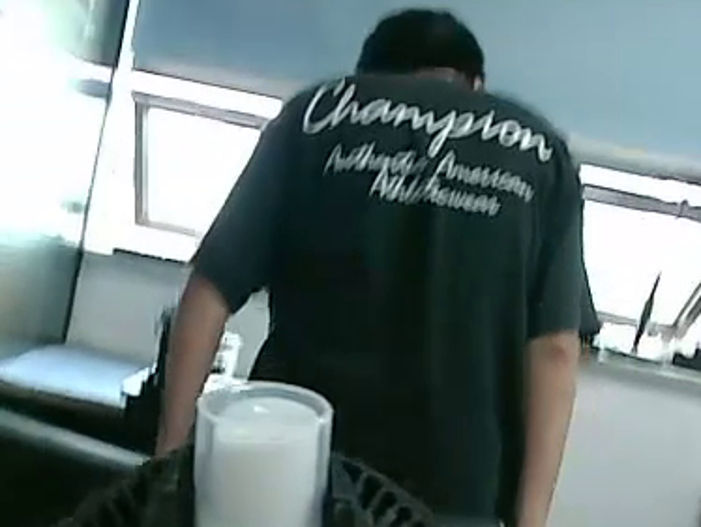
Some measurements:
The camera is separated from the blue blind at x=529, y=0 by 2.1 m.
The point at x=484, y=239 appears at a camera distance of 1.0 m.
Out of the point at x=501, y=331 and the point at x=227, y=83, closest to the camera is the point at x=501, y=331.
The camera sees the point at x=454, y=323 at a depth of 1.0 m.
The depth of the point at x=555, y=74 is 2.1 m.
Looking at the point at x=426, y=186 and the point at x=658, y=419, what sits nearer the lens is the point at x=426, y=186.
As the crow flies, the point at x=501, y=331 to the point at x=227, y=83 is 1.3 m.
